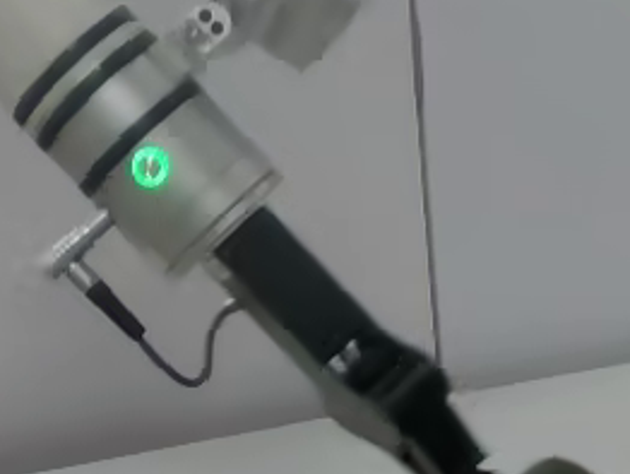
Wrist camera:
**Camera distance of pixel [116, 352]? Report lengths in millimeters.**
Around 852 millimeters

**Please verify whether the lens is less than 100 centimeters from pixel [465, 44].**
Yes

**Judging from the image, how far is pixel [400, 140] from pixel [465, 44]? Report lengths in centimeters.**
Around 6.6 centimeters

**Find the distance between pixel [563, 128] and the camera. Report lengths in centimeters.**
Around 88.9 centimeters

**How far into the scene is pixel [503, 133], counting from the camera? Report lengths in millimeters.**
Around 880 millimeters

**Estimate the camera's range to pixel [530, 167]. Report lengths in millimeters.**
Around 889 millimeters

